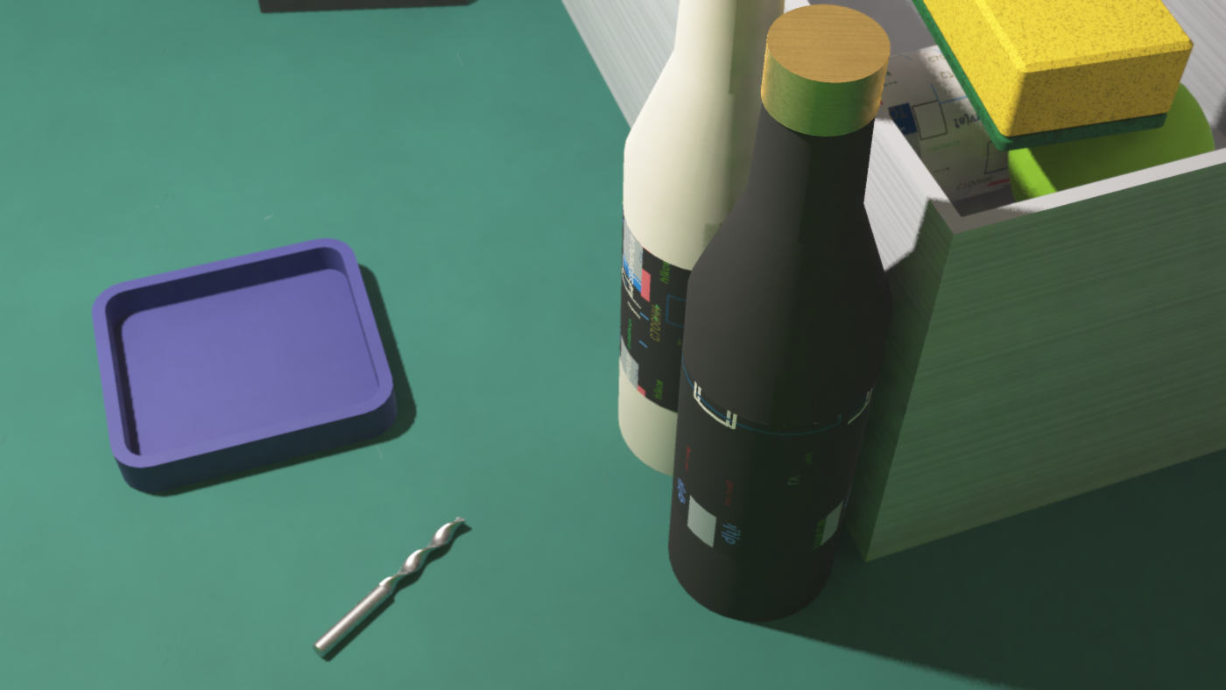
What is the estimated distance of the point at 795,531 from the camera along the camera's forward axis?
18.69 inches

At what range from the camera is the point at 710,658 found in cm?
50.8

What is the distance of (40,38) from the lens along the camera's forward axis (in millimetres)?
719

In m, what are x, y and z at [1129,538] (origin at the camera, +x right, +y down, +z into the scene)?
(0.190, 0.071, 0.542)

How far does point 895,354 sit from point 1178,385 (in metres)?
0.123

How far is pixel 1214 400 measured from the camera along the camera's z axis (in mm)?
534

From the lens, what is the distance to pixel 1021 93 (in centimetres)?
49.4

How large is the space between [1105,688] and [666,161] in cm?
23.6

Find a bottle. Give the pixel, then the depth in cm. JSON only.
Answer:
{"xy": [784, 333], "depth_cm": 40.5}

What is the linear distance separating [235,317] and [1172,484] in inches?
14.70

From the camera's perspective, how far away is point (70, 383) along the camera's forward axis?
22.93 inches

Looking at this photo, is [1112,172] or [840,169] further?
[1112,172]

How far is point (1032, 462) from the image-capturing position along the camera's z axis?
1.709 feet

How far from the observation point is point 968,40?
52.4cm

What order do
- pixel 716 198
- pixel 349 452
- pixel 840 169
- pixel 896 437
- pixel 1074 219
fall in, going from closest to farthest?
pixel 840 169, pixel 1074 219, pixel 716 198, pixel 896 437, pixel 349 452

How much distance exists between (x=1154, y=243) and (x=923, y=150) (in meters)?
0.165

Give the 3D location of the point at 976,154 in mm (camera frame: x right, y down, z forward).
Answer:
(149, -78, 604)
